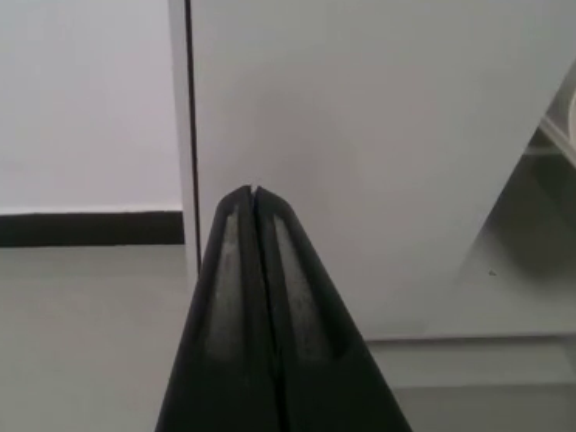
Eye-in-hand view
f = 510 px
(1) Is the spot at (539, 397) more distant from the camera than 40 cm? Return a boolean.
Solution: True
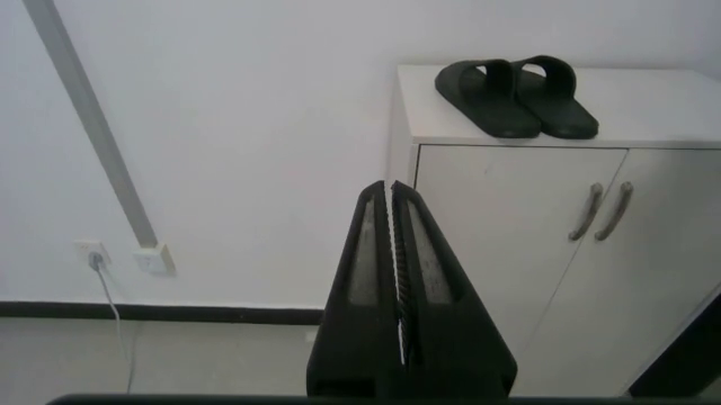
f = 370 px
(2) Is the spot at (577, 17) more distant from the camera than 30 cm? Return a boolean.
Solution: True
